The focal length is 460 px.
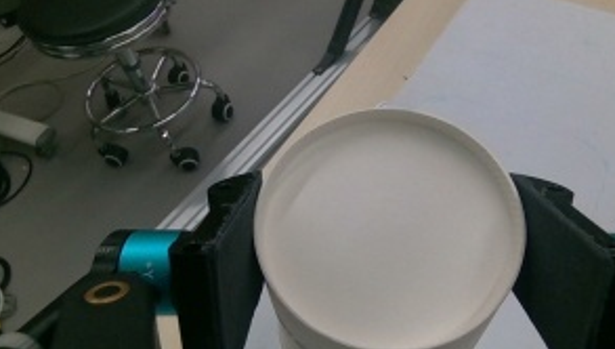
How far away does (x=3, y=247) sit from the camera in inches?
47.10

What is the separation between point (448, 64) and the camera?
46.8 cm

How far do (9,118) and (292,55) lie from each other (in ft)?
2.749

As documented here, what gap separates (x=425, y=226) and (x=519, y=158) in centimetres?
35.1

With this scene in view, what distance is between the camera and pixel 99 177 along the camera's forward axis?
129.5cm

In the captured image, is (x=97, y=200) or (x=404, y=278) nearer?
(x=404, y=278)

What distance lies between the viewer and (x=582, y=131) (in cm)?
39.8

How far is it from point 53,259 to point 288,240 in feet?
4.124

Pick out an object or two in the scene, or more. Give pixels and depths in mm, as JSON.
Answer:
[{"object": "top paper cup", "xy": [385, 265], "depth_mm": 77}]

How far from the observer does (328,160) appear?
8.7 centimetres

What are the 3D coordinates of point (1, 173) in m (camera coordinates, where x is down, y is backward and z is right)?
(0.000, -1.343, -0.853)

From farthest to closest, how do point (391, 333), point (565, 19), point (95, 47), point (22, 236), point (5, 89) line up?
1. point (5, 89)
2. point (22, 236)
3. point (95, 47)
4. point (565, 19)
5. point (391, 333)

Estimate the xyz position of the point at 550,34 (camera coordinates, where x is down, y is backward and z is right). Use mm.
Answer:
(-150, -476, 261)

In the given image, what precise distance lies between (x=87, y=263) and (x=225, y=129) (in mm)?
499

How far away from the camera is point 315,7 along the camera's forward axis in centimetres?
160.2

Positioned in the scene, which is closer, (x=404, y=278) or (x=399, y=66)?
(x=404, y=278)

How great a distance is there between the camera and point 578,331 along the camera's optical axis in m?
0.068

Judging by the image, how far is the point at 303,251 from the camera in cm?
8.0
